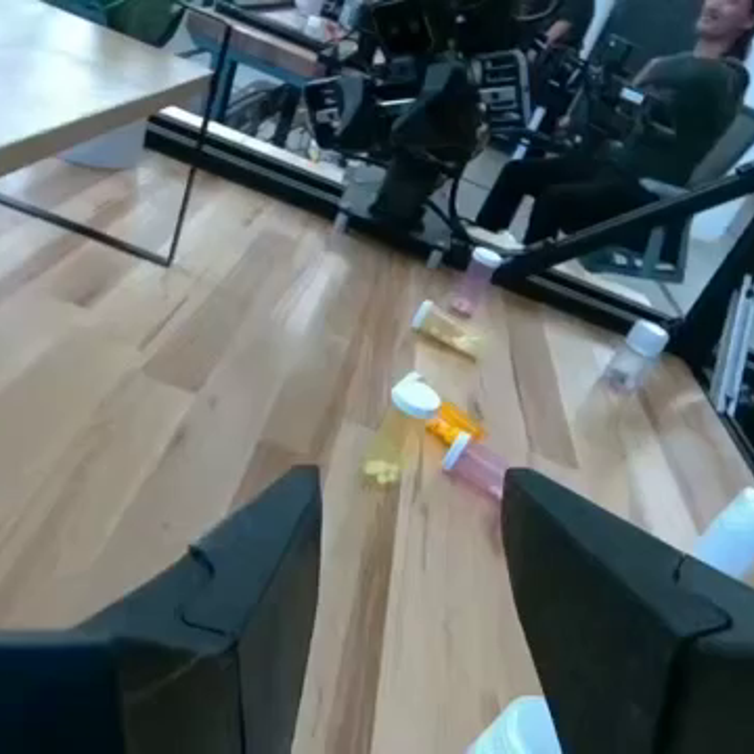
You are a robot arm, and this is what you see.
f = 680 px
Does a move to the right take the gripper toward the pink bottle at pixel 472,461?
A: Yes B: No
Answer: A
If the gripper moves 0.13 m forward, will its fingertips overshoot the white cap at pixel 415,398?
A: No B: Yes
Answer: A
